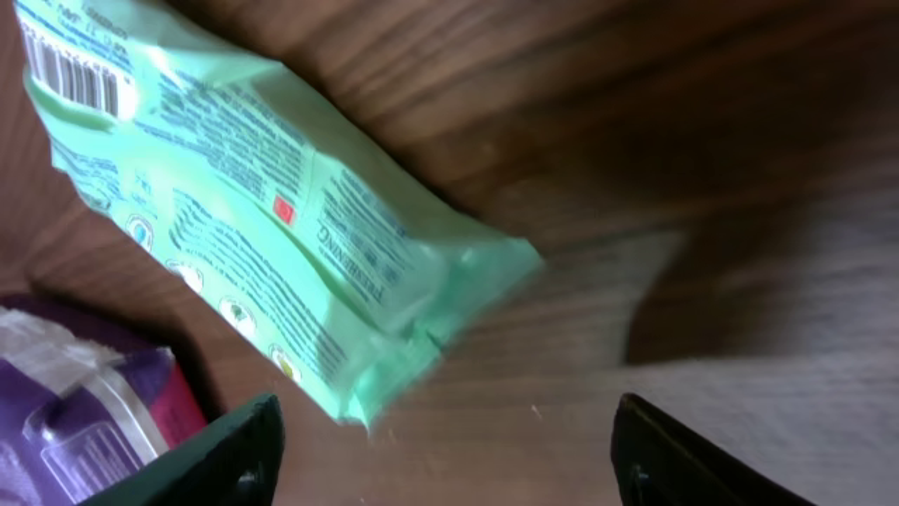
(1) Shift the hand to face the barcode @ (x=79, y=79): how much over and up or down? Give it in inches.
Solution: 4 inches to the left / 2 inches up
(2) how much do we shift the wrist sideways to center the fingers on the green packet @ (x=207, y=149)
Give it in inches.
Solution: 2 inches to the left
(3) What depth does the camera see the barcode @ (x=79, y=79) at? Give it in inches.
Solution: 4 inches
